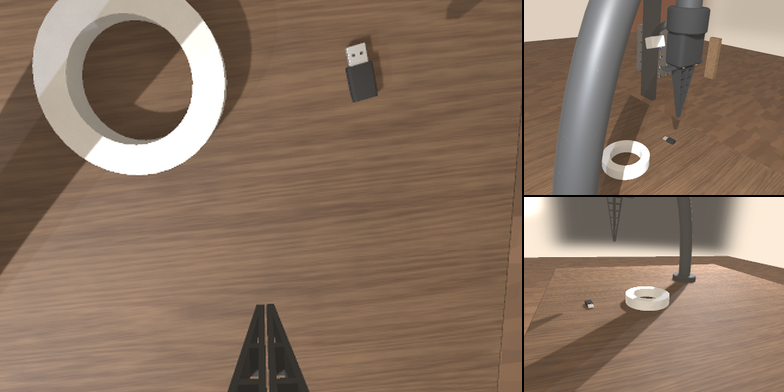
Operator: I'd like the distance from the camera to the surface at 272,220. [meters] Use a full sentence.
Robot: The image puts the surface at 272,220 at a depth of 0.287 m.
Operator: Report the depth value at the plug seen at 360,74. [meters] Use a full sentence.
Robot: The camera sees the plug seen at 360,74 at a depth of 0.253 m.
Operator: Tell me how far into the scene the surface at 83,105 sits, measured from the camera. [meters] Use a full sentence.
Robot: Measured from the camera, the surface at 83,105 is 0.252 m away.
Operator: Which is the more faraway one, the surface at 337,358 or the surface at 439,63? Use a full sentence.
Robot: As for the surface at 337,358 and the surface at 439,63, the farther away is the surface at 337,358.
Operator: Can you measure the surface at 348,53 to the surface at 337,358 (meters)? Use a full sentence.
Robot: The 3D distance between the surface at 348,53 and the surface at 337,358 comes to 0.237 m.
